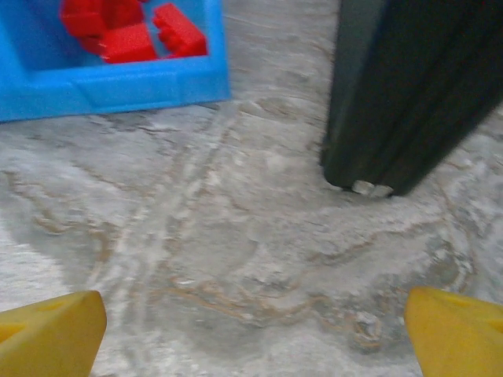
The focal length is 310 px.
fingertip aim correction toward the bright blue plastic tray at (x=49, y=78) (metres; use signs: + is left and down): [+0.144, -0.051]
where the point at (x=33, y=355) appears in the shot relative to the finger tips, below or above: below
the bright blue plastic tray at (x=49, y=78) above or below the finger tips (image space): above
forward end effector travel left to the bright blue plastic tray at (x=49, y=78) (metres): 0.159
